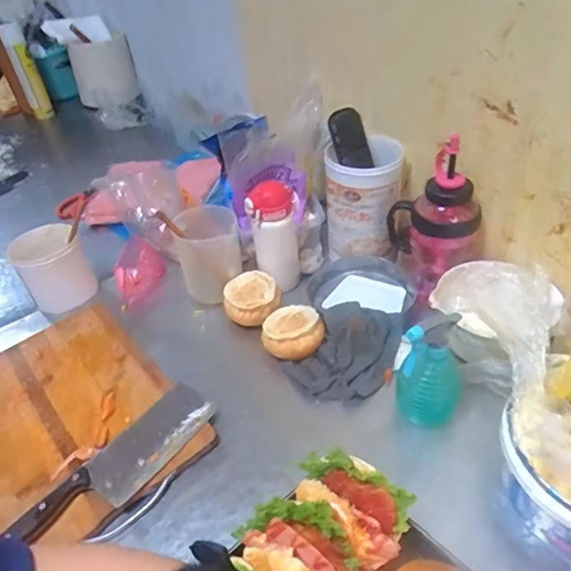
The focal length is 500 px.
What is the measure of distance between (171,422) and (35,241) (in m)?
0.45

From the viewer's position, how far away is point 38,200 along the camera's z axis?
1228 millimetres

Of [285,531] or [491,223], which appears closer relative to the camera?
[285,531]

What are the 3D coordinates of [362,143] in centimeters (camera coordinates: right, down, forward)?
(12.3, -22.6, 80.4)

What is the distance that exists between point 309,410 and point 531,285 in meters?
0.34

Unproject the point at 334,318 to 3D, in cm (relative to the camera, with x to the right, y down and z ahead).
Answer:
(7.6, 5.1, 77.4)

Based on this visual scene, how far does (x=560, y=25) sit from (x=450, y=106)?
17.4 cm

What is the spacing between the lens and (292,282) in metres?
0.90

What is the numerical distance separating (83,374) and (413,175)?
61.9 centimetres

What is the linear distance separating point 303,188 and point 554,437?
0.61m

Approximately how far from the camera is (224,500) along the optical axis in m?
0.60

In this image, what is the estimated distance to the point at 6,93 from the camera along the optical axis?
5.237ft

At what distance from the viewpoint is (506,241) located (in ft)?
2.46

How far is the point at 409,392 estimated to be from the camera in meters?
0.64

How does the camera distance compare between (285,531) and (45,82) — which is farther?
(45,82)

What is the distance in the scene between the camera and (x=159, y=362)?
31.15 inches

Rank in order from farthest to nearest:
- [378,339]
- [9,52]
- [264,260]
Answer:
[9,52], [264,260], [378,339]

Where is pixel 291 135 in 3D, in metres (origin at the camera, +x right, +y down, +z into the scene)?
(0.011, -0.276, 0.926)

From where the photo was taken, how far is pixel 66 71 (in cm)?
169.0

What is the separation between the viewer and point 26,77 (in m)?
1.63

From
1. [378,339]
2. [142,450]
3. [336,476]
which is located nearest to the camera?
[336,476]

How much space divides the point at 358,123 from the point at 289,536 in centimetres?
60.9

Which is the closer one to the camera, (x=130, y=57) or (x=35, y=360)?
(x=35, y=360)
